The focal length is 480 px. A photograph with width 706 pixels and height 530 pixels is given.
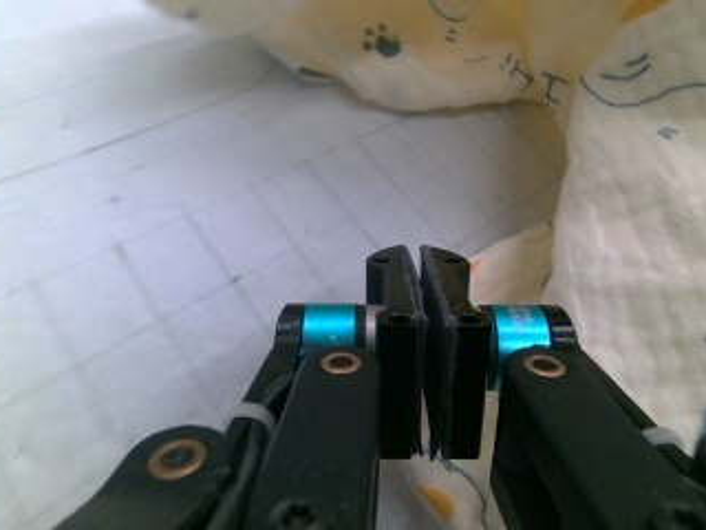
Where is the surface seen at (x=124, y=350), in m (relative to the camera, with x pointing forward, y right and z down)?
(0.111, -0.052, 0.020)

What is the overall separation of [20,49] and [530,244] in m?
0.167

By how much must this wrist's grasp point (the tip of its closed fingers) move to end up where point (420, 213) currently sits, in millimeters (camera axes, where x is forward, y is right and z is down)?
(35, 8, -24)

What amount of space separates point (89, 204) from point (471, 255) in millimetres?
106

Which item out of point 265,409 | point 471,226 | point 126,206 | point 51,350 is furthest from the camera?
point 471,226

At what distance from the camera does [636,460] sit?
0.052 m

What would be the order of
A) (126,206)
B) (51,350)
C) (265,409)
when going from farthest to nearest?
(126,206) → (51,350) → (265,409)

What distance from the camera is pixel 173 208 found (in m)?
0.132

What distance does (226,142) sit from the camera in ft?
0.481

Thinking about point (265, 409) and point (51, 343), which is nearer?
point (265, 409)

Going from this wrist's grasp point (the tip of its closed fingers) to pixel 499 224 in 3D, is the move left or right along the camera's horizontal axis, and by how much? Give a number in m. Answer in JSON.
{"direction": "right", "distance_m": 0.034}

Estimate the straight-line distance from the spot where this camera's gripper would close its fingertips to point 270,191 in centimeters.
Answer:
5.5

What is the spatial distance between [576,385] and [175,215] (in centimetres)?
10.7

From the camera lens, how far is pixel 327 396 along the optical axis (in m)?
0.063

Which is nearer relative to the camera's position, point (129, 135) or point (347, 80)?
point (129, 135)

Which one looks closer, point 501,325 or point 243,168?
point 501,325

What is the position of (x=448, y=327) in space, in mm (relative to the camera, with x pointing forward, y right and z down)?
(75, 15, 10)

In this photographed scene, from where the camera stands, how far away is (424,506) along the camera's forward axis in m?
0.104

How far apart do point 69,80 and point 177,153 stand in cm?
4.2

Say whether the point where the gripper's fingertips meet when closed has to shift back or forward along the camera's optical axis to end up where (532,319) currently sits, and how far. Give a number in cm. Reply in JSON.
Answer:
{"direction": "back", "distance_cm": 3.4}

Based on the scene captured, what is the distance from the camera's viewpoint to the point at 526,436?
2.52 inches

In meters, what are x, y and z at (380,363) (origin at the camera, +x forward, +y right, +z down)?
(0.077, 0.004, 0.016)

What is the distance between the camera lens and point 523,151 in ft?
0.562

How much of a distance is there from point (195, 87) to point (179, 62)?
12 millimetres

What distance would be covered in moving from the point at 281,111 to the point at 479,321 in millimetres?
109

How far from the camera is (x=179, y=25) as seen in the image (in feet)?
0.550

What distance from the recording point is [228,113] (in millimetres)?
152
